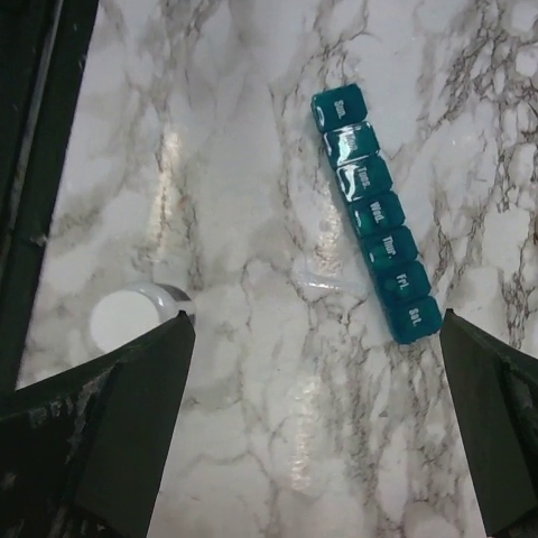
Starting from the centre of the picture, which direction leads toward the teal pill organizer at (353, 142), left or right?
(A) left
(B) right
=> B
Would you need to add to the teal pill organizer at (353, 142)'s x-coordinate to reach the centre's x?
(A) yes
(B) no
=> B
